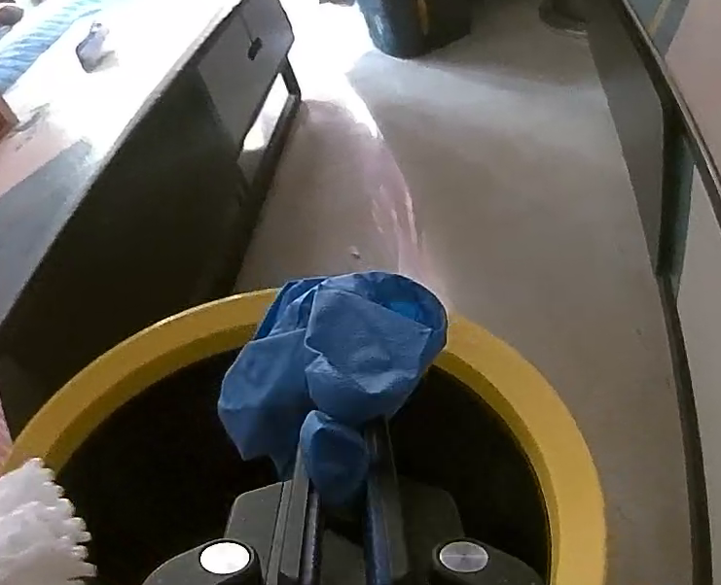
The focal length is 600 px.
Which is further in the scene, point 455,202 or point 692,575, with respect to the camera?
point 455,202

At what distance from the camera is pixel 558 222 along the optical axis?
3.370 feet

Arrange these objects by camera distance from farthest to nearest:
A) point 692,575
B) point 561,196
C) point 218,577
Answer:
point 561,196 > point 692,575 > point 218,577

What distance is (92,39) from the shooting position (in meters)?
1.113

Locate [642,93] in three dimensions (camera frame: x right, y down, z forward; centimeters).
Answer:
(33.3, -23.4, 62.5)

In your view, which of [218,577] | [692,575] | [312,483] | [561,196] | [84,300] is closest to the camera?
[218,577]

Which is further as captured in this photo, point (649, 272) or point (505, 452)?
point (649, 272)

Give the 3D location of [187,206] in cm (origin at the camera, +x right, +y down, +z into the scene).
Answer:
(-28.6, -14.4, 96.2)

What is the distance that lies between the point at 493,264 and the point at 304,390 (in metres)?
0.921

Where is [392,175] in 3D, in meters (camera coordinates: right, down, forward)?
(0.069, -0.249, 1.262)

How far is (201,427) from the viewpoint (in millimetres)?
317

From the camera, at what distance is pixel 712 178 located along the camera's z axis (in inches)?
15.68

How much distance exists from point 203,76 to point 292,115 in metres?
0.519

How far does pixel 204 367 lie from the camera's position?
0.309 metres

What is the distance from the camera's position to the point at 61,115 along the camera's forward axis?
954mm

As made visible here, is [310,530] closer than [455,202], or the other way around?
[310,530]

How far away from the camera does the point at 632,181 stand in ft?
3.063

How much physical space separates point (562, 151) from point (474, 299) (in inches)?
16.84

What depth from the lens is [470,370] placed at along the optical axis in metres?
0.261

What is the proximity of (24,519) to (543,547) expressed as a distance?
0.612 feet

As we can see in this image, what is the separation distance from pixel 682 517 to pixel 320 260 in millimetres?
776

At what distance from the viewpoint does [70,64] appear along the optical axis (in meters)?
1.206

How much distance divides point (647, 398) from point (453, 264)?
41.5cm
